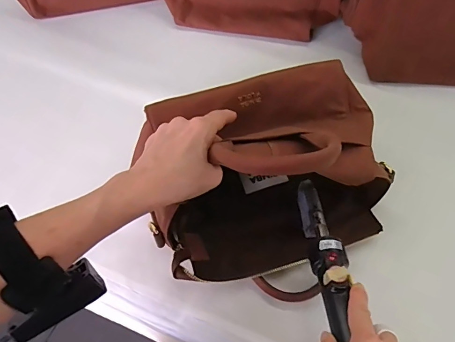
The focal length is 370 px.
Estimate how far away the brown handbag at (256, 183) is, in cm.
42.1
